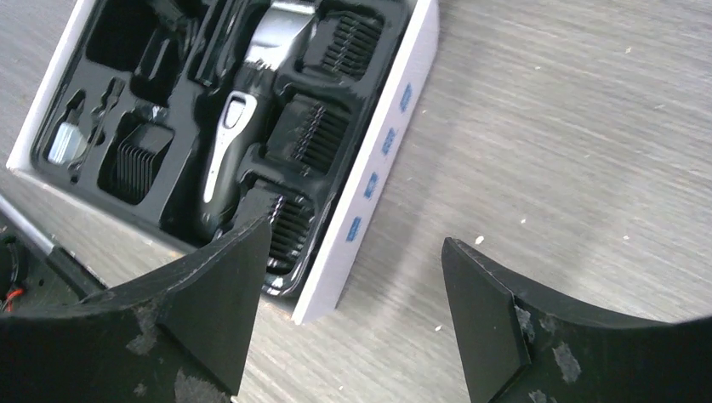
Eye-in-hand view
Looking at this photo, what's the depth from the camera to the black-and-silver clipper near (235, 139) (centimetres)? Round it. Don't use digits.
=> Twenty-four centimetres
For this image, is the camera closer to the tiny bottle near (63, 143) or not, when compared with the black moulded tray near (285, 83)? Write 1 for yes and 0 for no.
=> 0
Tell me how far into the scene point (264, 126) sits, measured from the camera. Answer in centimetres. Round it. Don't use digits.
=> Twenty-four centimetres
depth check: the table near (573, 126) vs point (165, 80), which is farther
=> Point (165, 80)
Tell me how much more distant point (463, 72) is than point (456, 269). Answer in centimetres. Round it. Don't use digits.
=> Thirteen centimetres
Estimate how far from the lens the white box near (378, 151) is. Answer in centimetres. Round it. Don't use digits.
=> Twenty-two centimetres
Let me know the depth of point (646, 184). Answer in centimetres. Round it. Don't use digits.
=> Twenty-one centimetres
